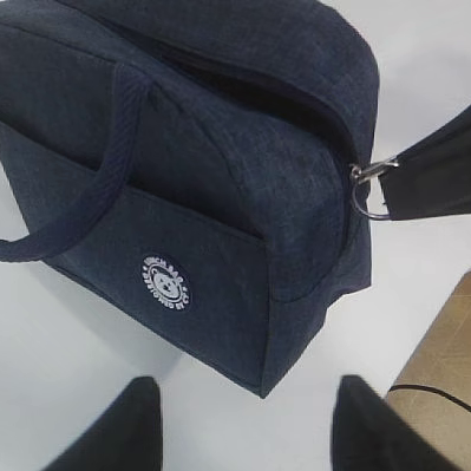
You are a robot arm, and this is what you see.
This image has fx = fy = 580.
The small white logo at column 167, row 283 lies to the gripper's left.
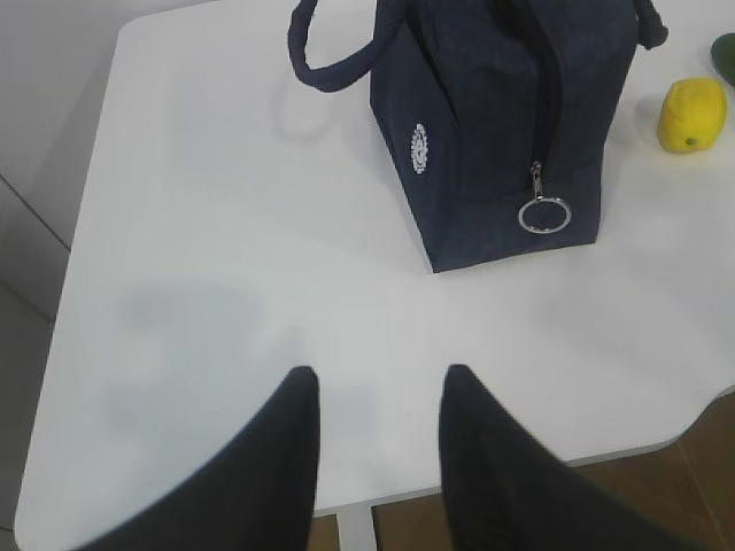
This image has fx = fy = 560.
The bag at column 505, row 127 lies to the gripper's right.
